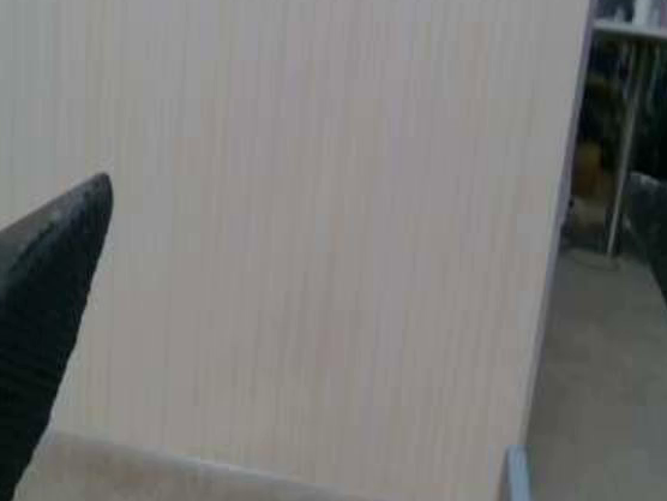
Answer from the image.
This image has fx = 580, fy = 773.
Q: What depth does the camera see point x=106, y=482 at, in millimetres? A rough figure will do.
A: 891 mm
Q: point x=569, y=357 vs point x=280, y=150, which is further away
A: point x=569, y=357
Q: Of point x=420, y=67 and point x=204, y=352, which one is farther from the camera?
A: point x=204, y=352
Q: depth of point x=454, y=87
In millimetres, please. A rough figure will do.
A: 781 mm
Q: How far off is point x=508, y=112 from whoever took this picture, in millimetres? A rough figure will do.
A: 784 mm
